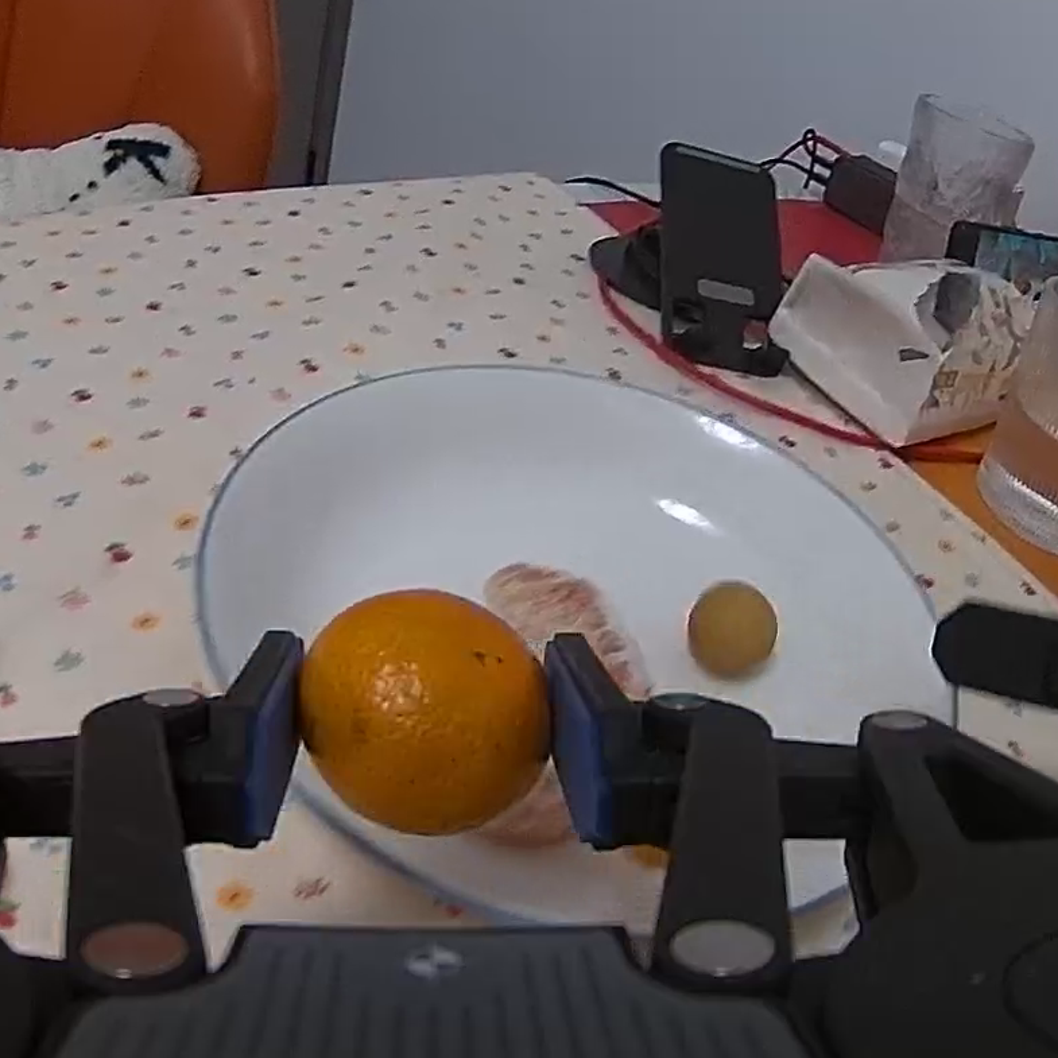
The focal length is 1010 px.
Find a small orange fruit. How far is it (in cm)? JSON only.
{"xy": [421, 694], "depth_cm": 12.9}
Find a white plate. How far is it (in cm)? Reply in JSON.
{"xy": [427, 475], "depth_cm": 31.3}
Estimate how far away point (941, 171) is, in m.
0.501
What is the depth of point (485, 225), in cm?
53.3
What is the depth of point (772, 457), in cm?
31.9
